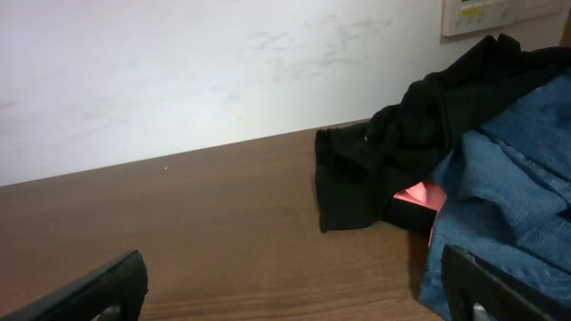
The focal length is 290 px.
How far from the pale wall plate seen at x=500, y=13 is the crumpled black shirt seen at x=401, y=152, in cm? 42.1cm.
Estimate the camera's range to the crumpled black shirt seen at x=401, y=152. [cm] 33.1cm.
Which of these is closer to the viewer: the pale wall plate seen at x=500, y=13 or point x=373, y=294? Point x=373, y=294.
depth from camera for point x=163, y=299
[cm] 30.3cm.
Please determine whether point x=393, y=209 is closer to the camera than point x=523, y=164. No.
